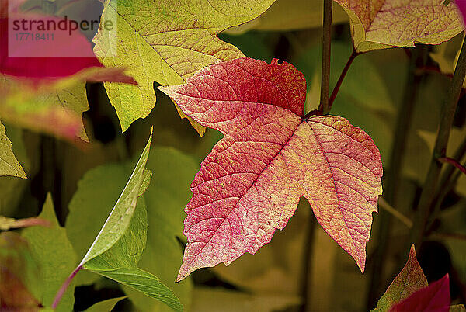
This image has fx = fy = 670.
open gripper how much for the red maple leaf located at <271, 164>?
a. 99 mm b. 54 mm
a
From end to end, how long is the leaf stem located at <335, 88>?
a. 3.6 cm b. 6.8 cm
a
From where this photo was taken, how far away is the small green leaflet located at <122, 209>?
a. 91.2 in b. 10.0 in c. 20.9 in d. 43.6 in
b
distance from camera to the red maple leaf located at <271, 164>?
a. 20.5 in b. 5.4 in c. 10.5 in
c
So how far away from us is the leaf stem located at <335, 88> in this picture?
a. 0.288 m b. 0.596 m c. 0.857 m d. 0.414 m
a
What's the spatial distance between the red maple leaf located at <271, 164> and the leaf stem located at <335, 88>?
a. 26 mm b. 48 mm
b
